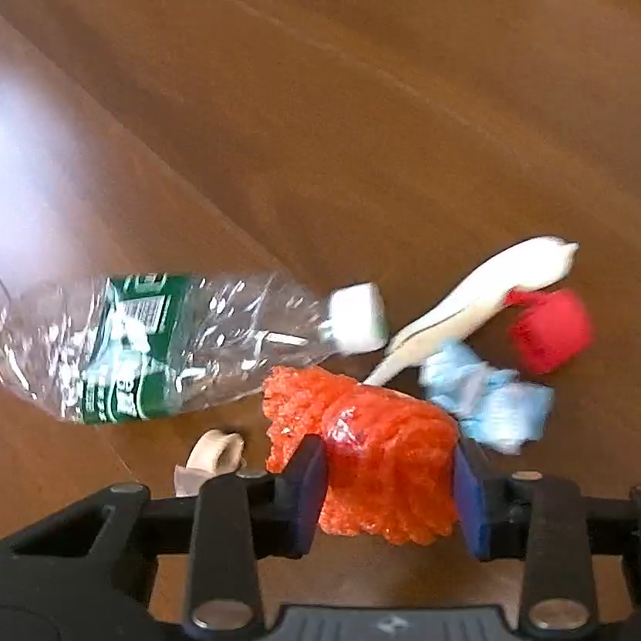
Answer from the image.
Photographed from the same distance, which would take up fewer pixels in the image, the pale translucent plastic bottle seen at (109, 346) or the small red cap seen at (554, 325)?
the small red cap

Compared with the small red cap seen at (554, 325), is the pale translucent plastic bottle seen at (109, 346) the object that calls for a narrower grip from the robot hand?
no

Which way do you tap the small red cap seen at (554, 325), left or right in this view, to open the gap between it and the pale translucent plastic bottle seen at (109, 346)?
right

